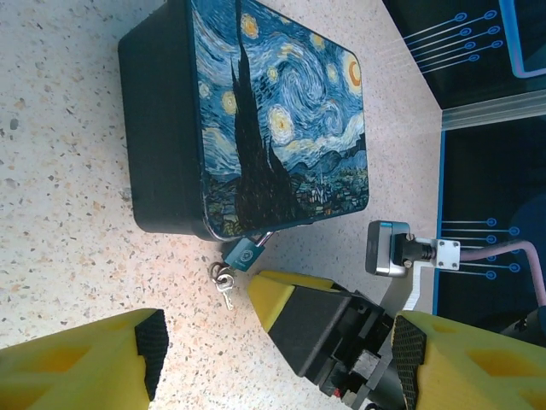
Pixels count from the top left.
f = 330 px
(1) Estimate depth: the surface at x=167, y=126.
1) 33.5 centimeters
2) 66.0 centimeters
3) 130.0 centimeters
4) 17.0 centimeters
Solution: 4
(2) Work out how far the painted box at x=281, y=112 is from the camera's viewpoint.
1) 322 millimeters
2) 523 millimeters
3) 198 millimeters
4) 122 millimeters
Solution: 3
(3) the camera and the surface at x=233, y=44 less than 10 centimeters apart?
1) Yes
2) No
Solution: 2
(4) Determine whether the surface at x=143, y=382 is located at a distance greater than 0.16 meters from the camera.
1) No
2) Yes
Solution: 1
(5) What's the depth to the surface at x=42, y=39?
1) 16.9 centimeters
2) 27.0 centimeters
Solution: 1
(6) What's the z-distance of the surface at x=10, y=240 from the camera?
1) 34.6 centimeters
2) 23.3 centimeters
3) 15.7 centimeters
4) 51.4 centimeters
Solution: 3
